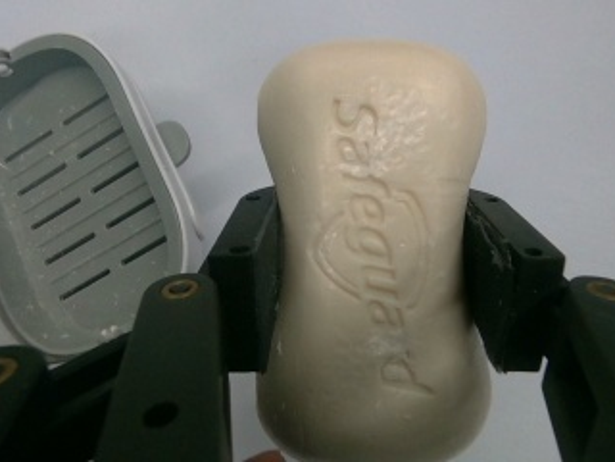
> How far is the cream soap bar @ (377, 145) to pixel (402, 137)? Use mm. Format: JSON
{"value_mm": 5}
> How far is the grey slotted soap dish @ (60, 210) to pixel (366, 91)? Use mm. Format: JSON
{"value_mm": 156}
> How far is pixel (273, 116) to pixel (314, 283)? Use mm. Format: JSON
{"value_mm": 33}
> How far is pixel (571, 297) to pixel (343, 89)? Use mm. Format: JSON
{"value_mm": 53}
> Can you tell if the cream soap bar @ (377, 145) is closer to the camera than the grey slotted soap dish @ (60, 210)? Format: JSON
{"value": true}
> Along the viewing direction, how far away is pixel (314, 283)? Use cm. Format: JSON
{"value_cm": 7.7}
